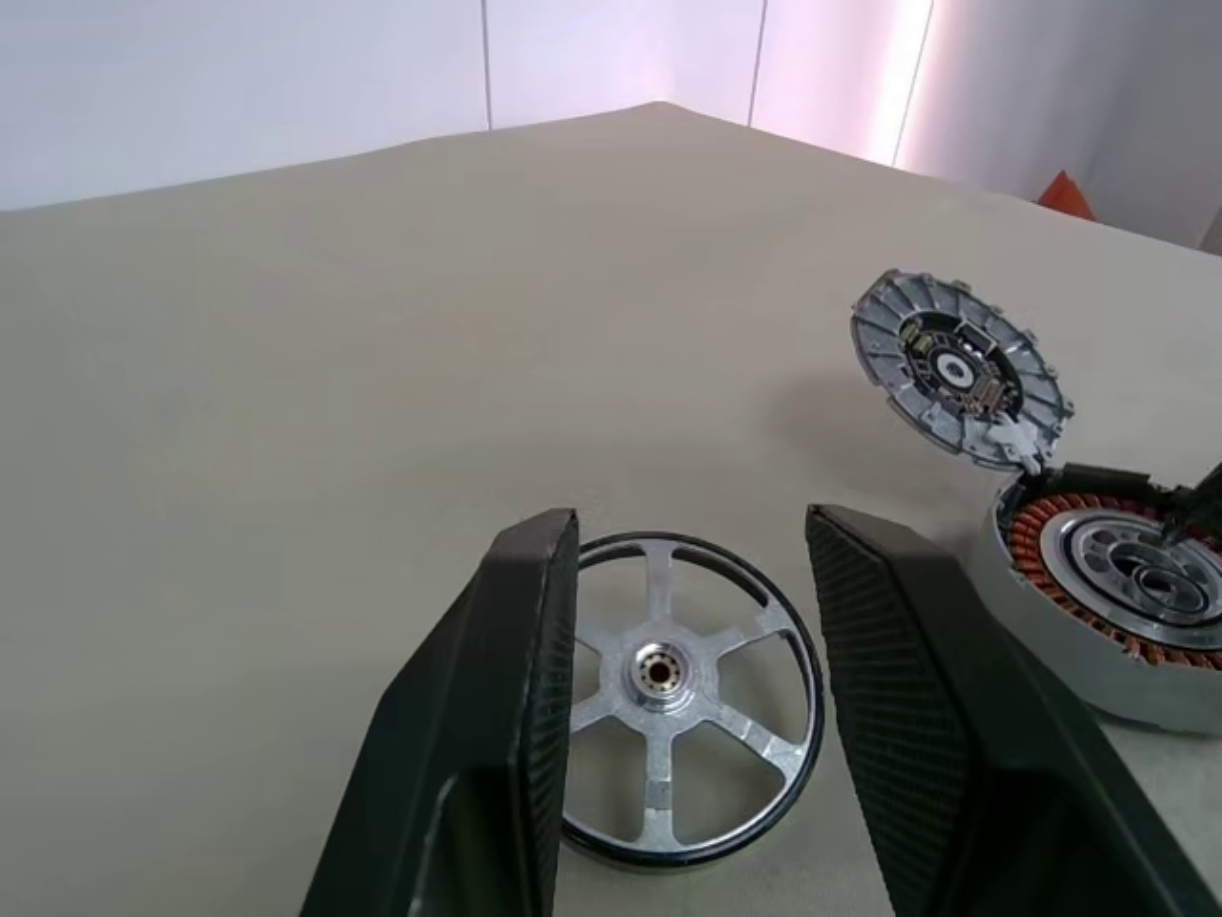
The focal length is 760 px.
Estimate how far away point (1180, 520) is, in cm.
24.6
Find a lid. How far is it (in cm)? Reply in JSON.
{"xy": [965, 377], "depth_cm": 28.6}
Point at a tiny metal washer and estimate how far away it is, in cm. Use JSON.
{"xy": [659, 667], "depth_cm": 18.9}
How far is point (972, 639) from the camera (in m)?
0.07
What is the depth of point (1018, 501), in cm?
26.2
